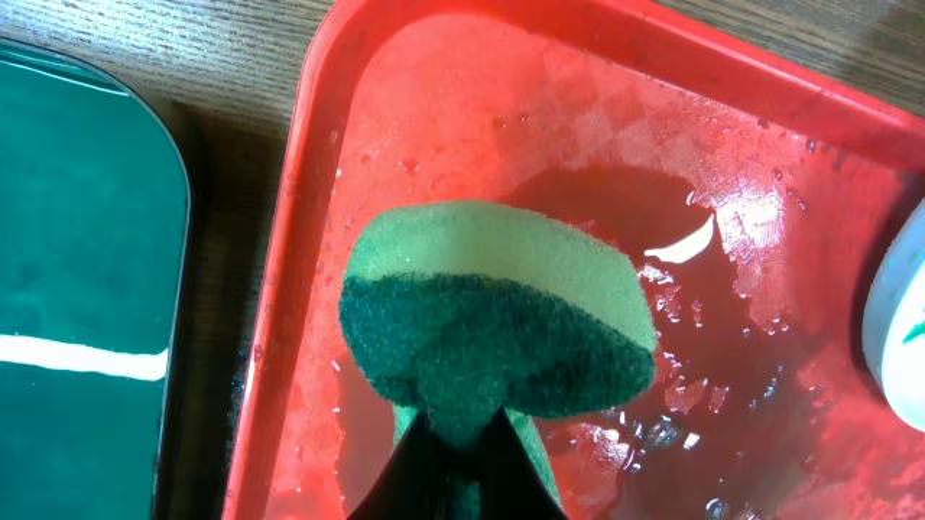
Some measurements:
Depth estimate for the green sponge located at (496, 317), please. 78 millimeters.
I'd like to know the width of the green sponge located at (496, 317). 55 millimeters.
